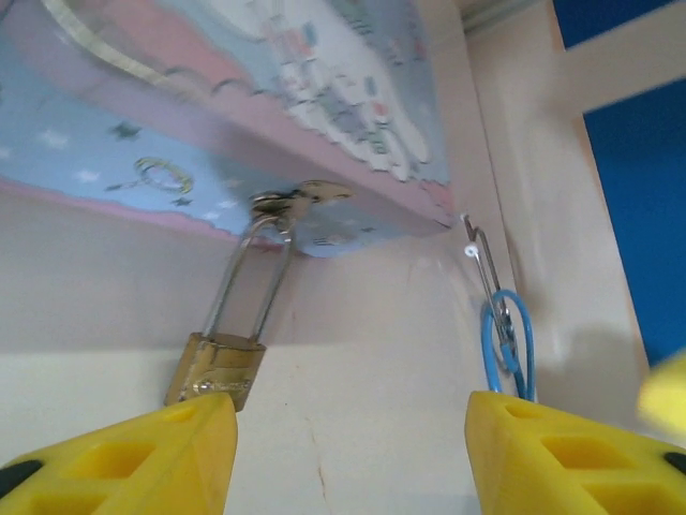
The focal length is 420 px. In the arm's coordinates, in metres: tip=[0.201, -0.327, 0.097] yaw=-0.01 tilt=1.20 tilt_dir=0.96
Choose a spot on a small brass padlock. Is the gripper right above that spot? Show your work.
Small brass padlock: pixel (218, 362)
Going straight down, the gripper lands at: (146, 425)
Offset right in the image ~ 0.010 m
Offset up in the image ~ 0.020 m
Image right, in the arm's axes = (cos(yaw), sin(yaw)) = (cos(-0.01), sin(-0.01)) = (1.000, -0.010)
Image up, in the arm's axes = (-sin(yaw), cos(yaw)) = (0.010, 1.000)
Move = offset right * image right + offset up * image up = 0.010 * (1.000, -0.010) + 0.020 * (0.010, 1.000) = (0.010, 0.020) m
Goal = tip + move = (0.201, -0.327) + (0.010, 0.020) = (0.211, -0.307) m
Length of the move = sqrt(0.010**2 + 0.020**2) = 0.022 m
Lined up (within 0.02 m)? 0.022 >= 0.02, so no
